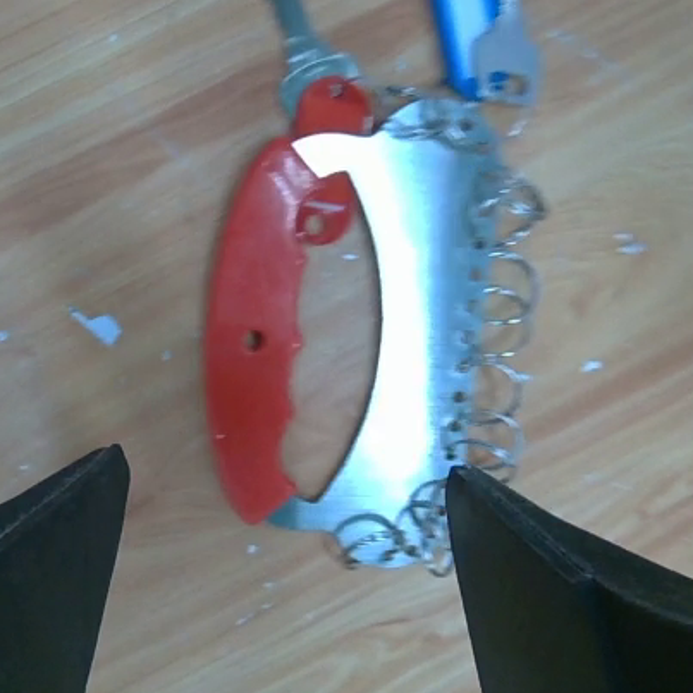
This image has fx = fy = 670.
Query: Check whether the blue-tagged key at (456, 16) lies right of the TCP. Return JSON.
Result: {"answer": true}
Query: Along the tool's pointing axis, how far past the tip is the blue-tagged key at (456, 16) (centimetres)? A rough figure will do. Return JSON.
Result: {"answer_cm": 13}
